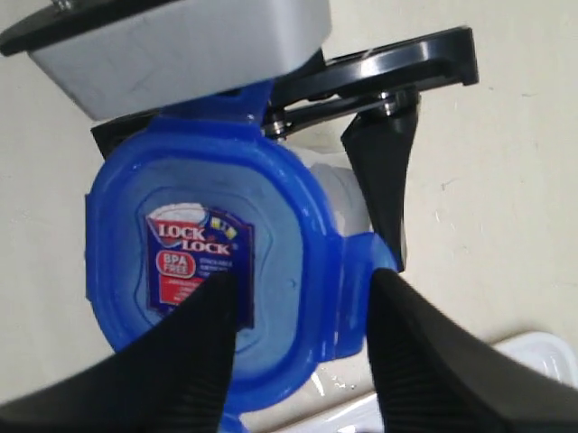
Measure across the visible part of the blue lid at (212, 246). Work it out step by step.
True size ≈ 7.6 cm
Endpoints: (132, 138), (309, 376)
Apparent size = √((309 - 132)² + (376 - 138)²) = 297 px
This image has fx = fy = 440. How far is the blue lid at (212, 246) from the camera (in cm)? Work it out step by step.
Depth = focal length × true size / apparent size = 440 × 7.6 / 297 = 11.3 cm
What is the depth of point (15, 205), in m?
0.27
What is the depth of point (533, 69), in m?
0.31
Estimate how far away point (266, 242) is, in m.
0.11
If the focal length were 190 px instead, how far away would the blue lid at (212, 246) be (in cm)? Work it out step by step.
Depth = focal length × true size / apparent size = 190 × 7.6 / 297 = 4.9 cm
